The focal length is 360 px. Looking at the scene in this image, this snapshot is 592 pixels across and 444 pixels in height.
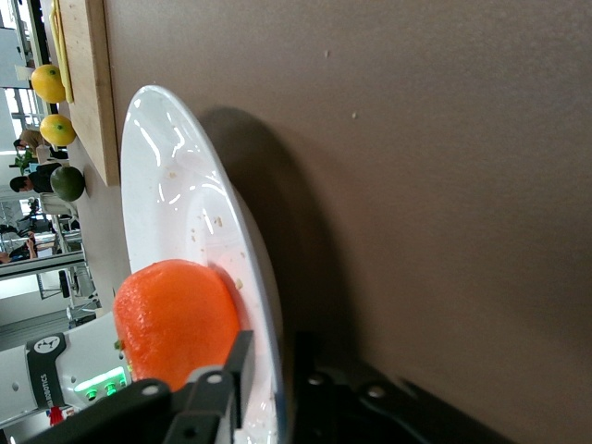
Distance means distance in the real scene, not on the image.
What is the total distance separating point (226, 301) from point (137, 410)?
8.6 centimetres

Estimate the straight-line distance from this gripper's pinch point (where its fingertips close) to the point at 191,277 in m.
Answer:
0.06

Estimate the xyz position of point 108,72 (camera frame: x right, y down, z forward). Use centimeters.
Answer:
(-21.2, -16.9, 39.6)

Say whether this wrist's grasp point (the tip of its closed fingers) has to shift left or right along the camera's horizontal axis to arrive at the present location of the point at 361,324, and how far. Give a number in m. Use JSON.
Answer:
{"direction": "right", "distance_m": 0.033}

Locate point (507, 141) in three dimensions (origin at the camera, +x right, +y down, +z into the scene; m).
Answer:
(0.046, -0.018, 0.077)

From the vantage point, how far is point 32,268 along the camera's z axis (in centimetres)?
123.2

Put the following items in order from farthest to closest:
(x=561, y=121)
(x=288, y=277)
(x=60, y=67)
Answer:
(x=60, y=67) → (x=288, y=277) → (x=561, y=121)

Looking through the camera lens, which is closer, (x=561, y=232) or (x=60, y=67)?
(x=561, y=232)

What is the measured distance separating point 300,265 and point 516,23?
10.8cm

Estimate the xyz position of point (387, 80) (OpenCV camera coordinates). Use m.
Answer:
(0.025, -0.040, 0.100)

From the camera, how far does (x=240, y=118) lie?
0.17 meters

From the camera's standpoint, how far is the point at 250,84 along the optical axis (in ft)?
0.52

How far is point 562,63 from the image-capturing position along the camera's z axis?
6.7 cm

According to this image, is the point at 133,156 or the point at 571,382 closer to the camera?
the point at 571,382

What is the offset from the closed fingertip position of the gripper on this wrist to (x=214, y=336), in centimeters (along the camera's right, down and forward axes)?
(-3.1, -0.4, 1.2)

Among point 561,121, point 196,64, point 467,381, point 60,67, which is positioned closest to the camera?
point 561,121

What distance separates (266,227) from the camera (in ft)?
0.56

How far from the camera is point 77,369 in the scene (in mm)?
602

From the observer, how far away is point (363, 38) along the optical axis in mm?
104

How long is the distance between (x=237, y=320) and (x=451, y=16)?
16.1 cm

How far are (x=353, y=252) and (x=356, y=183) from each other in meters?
0.02

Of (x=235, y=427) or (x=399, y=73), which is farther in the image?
(x=235, y=427)

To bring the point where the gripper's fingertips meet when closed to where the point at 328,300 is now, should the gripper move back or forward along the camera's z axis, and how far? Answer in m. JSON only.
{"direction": "back", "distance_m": 0.024}

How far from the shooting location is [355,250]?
0.12 meters

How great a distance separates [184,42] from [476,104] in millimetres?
187

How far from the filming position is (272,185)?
159 mm

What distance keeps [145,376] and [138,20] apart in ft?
0.86
